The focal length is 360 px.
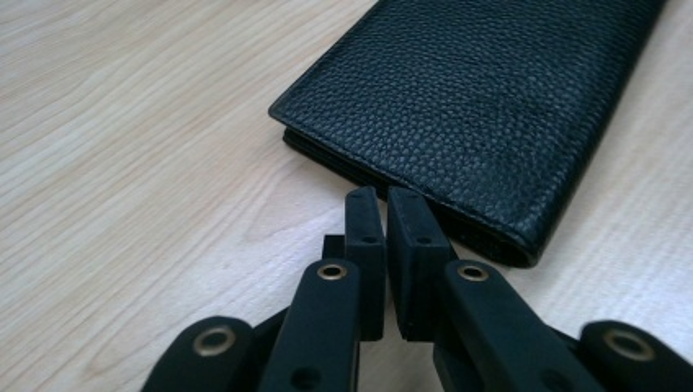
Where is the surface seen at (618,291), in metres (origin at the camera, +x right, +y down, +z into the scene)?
(0.076, 0.027, 0.098)

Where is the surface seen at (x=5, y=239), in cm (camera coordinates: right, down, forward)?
(-12.7, 1.6, 13.1)

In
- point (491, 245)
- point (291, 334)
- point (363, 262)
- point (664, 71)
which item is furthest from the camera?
point (664, 71)

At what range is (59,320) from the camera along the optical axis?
0.372ft

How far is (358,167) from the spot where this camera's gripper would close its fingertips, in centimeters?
1.8

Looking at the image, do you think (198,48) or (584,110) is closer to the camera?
(584,110)

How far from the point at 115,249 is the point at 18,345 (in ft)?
0.124

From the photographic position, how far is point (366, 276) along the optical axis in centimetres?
7.5

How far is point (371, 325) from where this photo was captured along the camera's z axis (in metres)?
0.077

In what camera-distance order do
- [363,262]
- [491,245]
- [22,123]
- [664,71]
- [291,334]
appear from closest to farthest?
[291,334], [363,262], [491,245], [664,71], [22,123]

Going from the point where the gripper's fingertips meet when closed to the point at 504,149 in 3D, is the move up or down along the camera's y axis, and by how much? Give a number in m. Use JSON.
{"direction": "up", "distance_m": 0.022}

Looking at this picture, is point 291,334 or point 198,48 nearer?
point 291,334

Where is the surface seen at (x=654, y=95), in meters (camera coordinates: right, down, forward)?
(0.113, -0.037, 0.129)

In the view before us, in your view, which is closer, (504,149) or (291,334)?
(291,334)

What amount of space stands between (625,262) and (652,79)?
78mm

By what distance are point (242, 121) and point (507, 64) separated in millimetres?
104

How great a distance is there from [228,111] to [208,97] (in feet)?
0.048

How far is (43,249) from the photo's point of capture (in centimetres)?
12.7

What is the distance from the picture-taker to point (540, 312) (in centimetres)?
9.8

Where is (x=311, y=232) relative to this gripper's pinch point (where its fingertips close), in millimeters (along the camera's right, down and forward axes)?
(-21, 5, 5)

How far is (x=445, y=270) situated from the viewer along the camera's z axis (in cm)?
7.0

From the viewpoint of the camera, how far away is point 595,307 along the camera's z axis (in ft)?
0.319

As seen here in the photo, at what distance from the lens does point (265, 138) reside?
0.141m

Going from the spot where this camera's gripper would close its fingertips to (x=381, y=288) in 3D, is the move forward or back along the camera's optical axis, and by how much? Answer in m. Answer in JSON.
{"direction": "back", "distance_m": 0.038}

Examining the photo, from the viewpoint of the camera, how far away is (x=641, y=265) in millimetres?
101

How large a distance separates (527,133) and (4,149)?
21.2 centimetres

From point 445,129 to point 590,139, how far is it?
44 mm
